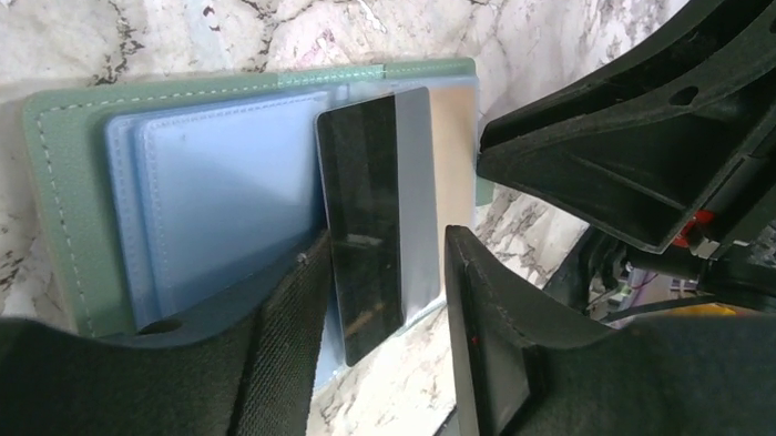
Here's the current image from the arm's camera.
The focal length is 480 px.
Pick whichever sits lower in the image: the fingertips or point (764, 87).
the fingertips

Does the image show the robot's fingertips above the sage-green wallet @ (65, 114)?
no

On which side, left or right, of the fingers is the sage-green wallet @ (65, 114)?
left

